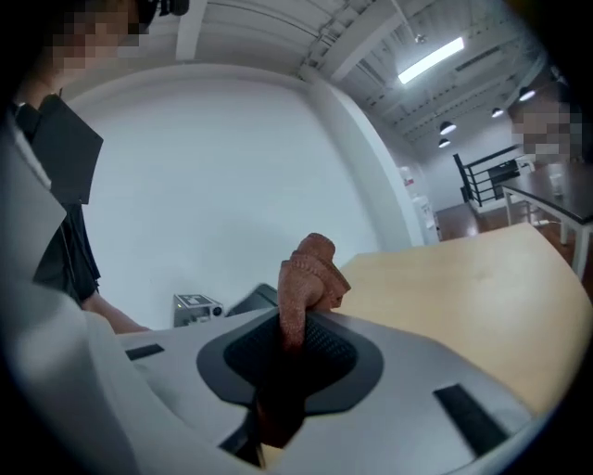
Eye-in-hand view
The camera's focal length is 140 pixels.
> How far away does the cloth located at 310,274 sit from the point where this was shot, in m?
It's 0.100 metres away.
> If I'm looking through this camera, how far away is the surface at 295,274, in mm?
That's 98 millimetres.
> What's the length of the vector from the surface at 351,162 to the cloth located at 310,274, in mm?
They're about 1444 millimetres apart.
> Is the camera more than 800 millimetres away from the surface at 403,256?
No.
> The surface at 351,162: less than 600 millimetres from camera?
No.
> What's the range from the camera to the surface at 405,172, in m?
1.437 metres.
